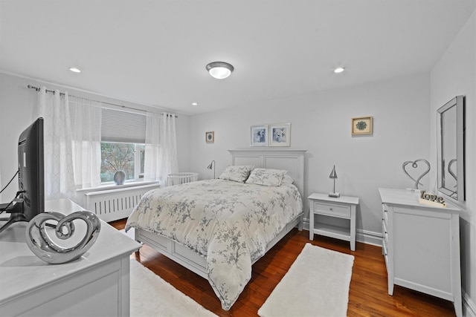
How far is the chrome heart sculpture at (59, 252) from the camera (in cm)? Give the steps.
Edge pixels: (25, 234), (99, 234)
Actual size ≈ 27.4 cm
Size in the image = 99 − 25 = 74 px
Focal length ≈ 200 px
Depth = focal length × actual size / size in the image = 200 × 27.4 / 74 = 74.1 cm
